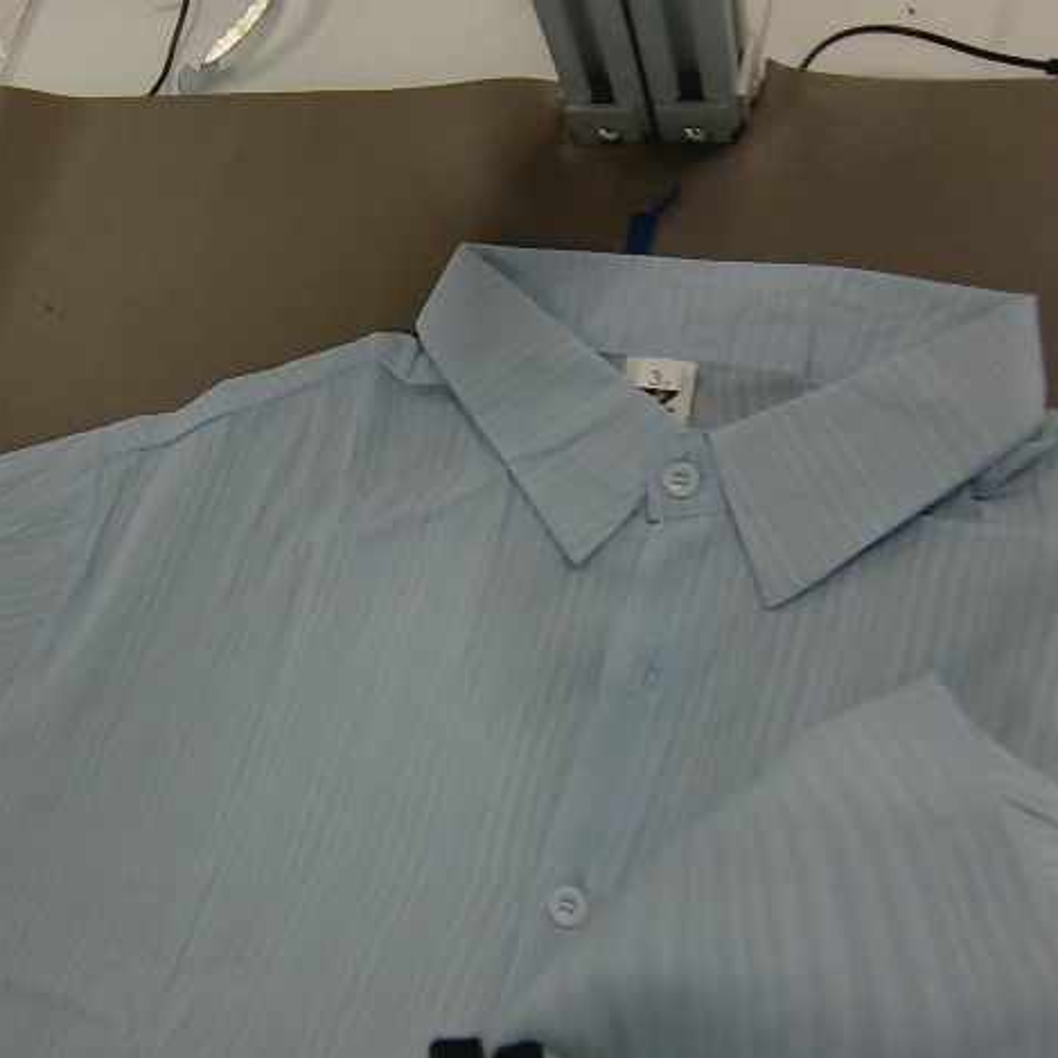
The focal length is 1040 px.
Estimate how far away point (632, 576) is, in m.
0.361
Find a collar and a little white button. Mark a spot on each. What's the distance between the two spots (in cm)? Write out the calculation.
Collar: at (921, 373), depth ≈ 33.7 cm
Little white button: at (565, 903), depth ≈ 33.8 cm
Offset across the image ≈ 20.7 cm
Depth offset = 33.8 - 33.7 = 0.1 cm
Straight-line distance = √(offset across the image² + depth offset²) = √(20.7² + 0.1²) = 20.7 cm
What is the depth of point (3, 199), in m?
0.536
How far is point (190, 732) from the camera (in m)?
0.408
